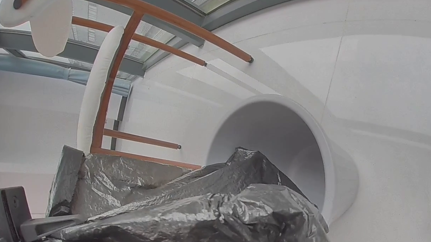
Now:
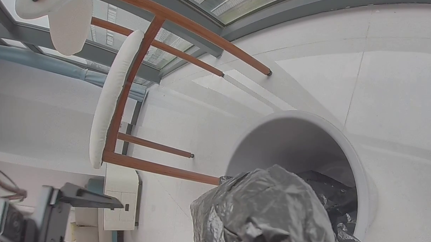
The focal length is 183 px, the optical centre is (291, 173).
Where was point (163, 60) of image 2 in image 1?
[146, 53]
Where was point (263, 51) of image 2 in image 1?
[245, 39]
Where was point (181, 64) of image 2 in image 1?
[164, 56]
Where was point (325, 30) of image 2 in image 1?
[305, 15]
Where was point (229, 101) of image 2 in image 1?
[213, 90]
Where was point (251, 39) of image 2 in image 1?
[233, 27]
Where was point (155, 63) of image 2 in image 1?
[139, 56]
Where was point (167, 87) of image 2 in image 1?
[151, 80]
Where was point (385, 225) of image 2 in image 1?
[367, 204]
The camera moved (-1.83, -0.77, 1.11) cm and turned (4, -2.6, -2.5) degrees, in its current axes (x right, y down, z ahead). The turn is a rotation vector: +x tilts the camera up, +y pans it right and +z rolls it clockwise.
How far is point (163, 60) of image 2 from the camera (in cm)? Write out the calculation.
Same point in image 1: (146, 53)
Lens distortion: too large to triangulate
Depth ≈ 136.6 cm
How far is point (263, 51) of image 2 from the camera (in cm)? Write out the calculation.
Same point in image 1: (245, 39)
Lens distortion: too large to triangulate
Depth ≈ 63.2 cm
